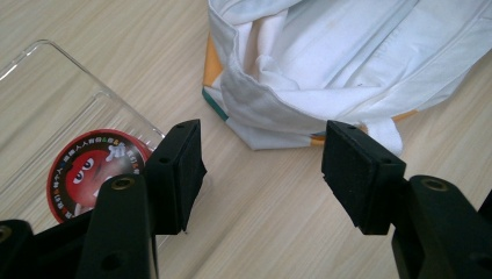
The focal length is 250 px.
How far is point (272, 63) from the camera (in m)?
0.21
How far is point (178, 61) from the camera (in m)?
0.26
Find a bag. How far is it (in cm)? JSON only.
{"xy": [355, 62], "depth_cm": 24.2}
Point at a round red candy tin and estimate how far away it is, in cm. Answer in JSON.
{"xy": [105, 154], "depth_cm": 15.4}
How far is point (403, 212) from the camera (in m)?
0.07
